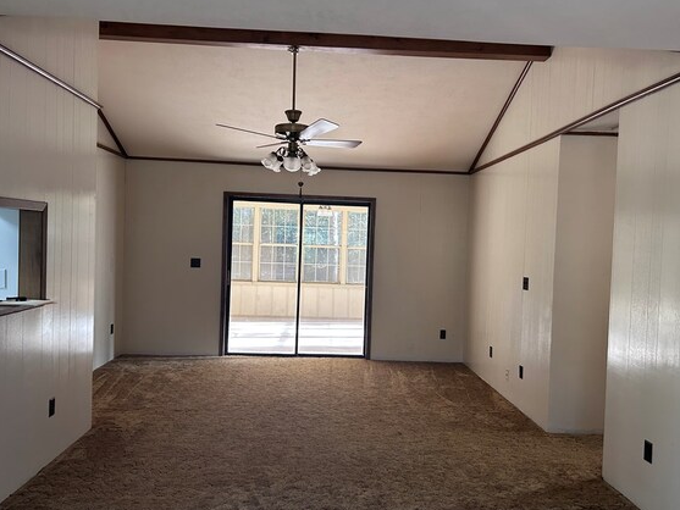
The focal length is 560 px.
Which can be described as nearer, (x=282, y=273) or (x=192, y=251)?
(x=192, y=251)

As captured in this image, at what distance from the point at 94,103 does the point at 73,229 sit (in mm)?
945

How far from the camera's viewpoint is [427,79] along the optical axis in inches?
202

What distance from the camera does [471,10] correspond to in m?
2.17

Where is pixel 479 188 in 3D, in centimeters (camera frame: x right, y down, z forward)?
(165, -79, 657)

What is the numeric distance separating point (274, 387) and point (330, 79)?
3.03 meters

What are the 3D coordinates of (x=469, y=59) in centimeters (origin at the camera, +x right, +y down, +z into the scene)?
(110, -166, 472)

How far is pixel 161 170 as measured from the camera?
6.89 metres

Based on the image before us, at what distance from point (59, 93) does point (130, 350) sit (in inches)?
163

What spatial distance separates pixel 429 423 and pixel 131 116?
4.32m

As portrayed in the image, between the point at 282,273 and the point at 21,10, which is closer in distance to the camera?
the point at 21,10

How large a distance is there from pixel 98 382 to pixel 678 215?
205 inches

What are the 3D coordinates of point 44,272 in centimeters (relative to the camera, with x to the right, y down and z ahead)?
(-178, 11, 337)

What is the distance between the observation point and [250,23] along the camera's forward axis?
2.42 meters

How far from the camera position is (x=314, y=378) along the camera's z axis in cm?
594

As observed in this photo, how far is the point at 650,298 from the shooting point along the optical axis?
3.09 metres

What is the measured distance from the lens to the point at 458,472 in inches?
139

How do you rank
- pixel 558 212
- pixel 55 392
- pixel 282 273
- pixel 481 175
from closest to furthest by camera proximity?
pixel 55 392
pixel 558 212
pixel 481 175
pixel 282 273

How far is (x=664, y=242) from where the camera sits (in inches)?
117

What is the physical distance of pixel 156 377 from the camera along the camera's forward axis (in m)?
5.82

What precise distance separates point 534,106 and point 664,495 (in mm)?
3199

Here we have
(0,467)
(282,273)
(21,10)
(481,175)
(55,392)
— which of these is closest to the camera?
(21,10)

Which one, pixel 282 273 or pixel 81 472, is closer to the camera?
pixel 81 472
